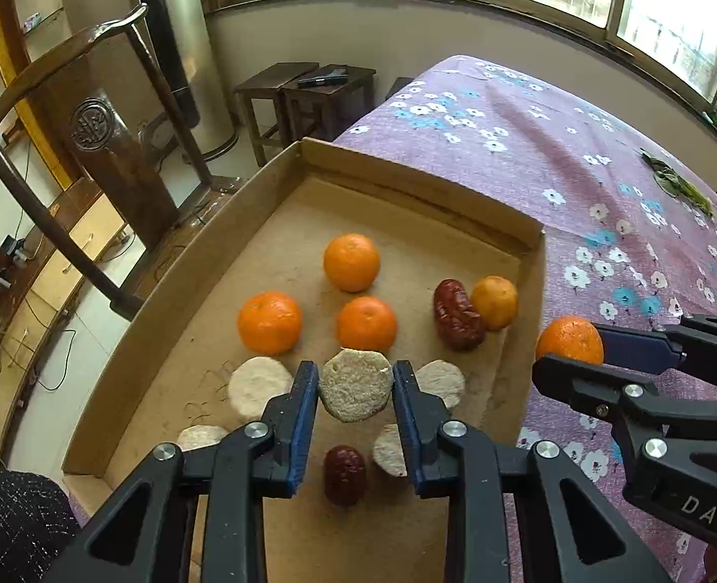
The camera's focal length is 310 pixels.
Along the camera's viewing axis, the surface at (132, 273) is 55.5 cm out.
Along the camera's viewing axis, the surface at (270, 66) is 131.6 cm out.
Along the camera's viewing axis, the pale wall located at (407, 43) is 99.3 cm out.
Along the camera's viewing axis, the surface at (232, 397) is 13.5 cm out.
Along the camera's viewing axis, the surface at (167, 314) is 16.8 cm out.
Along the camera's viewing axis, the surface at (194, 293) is 18.5 cm out.
